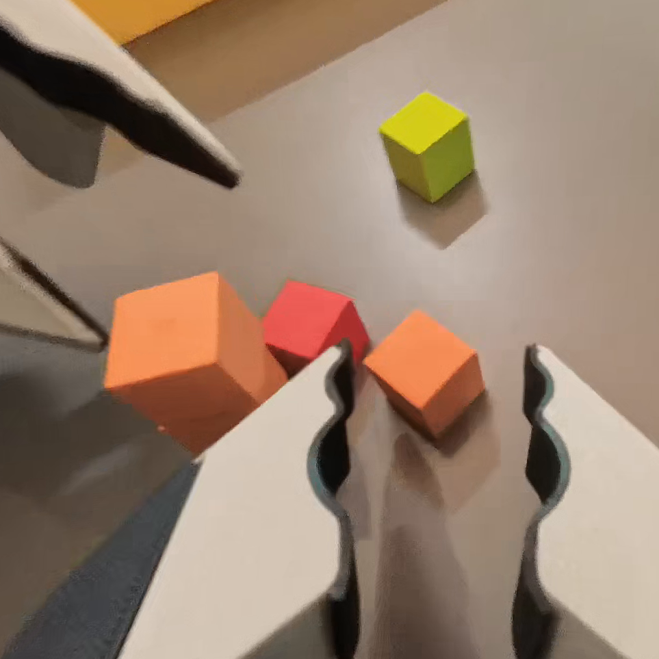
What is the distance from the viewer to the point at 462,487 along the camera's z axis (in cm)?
16.2

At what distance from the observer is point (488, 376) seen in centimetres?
17.9

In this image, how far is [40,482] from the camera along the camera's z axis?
223 millimetres

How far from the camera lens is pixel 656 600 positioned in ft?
0.192

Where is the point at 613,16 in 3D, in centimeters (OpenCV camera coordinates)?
(13.8, -14.5, 25.7)

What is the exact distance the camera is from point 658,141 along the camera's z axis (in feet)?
0.682

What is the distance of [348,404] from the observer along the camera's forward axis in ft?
0.425

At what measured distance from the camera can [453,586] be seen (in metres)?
0.147

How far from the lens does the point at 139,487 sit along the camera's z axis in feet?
0.676

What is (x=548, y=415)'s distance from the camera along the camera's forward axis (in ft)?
0.317
